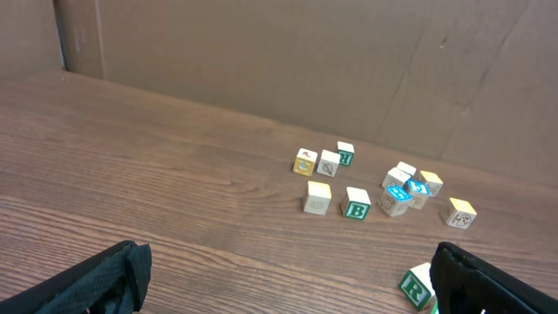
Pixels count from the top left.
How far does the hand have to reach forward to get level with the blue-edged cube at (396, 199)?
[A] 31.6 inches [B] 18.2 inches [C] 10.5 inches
C
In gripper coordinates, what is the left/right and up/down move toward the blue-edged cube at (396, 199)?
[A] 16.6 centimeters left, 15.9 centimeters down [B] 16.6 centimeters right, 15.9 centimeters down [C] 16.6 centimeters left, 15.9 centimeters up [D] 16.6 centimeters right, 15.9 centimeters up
B
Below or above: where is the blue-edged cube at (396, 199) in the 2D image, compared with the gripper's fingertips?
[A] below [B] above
B
